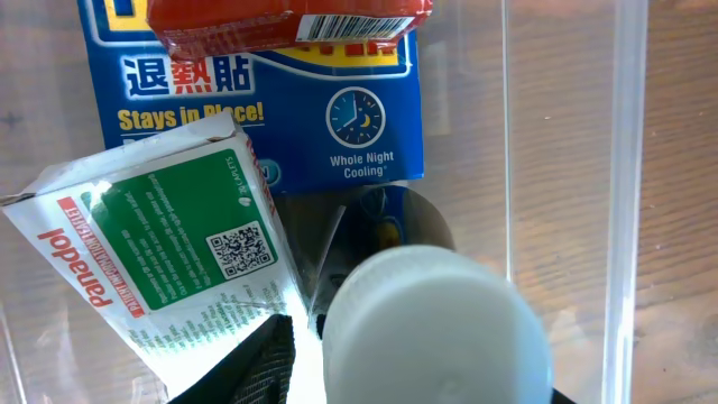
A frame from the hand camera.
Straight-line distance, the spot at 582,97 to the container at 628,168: 5.0 centimeters.
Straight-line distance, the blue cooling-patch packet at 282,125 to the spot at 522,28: 12.7 centimeters.
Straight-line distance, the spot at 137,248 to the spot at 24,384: 11.1 centimeters.
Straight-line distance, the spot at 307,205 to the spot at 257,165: 5.2 centimeters.
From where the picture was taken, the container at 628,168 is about 19.5 centimeters away.
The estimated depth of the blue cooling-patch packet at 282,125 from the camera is 11.7 centimeters.
